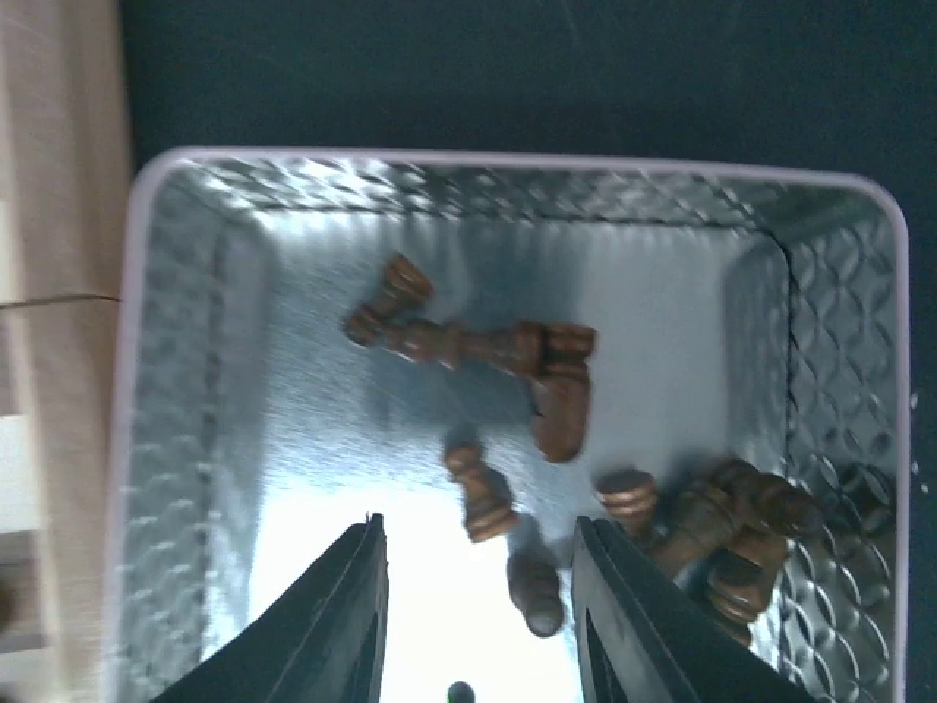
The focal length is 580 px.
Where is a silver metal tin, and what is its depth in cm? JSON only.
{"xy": [740, 289], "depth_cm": 17.2}
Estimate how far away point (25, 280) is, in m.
0.147
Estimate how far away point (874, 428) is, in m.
0.133
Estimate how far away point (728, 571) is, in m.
0.154
